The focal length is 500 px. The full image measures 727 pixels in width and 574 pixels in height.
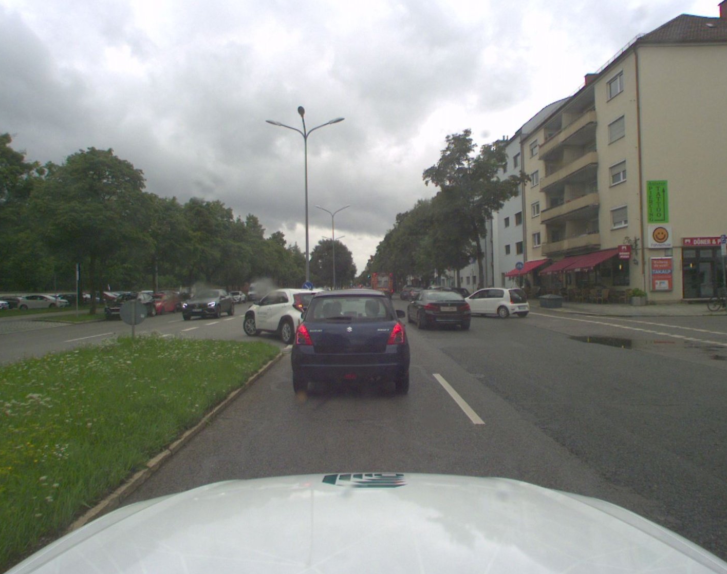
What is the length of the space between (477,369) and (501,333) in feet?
25.3

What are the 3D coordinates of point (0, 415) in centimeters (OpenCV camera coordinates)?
(-378, 131, 513)

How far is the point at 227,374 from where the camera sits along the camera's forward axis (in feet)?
24.1

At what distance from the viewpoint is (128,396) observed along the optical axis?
18.5 ft

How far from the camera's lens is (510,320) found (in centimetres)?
2174

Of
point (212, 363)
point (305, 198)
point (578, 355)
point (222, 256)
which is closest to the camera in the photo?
point (212, 363)

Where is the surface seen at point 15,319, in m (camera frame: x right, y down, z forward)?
(-21.90, 2.03, 31.05)

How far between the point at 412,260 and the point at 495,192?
27644 millimetres

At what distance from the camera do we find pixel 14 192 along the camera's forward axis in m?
38.5

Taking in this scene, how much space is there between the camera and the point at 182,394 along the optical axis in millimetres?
5703

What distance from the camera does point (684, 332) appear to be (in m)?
15.3

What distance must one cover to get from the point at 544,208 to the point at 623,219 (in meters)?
12.4

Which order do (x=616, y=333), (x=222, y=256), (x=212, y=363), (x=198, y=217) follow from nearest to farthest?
1. (x=212, y=363)
2. (x=616, y=333)
3. (x=198, y=217)
4. (x=222, y=256)

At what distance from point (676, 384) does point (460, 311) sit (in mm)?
9303

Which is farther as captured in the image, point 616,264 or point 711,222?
point 616,264

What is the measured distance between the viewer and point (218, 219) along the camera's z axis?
5167 cm

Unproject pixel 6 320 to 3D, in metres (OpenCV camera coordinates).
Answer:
(-22.37, 2.04, 30.89)

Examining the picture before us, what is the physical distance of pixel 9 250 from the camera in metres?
37.5

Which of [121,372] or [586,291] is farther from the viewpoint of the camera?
[586,291]

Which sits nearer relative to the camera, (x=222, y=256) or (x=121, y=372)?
(x=121, y=372)

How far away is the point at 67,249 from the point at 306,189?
651 inches

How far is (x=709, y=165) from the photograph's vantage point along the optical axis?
2848 cm

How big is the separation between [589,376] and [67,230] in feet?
104
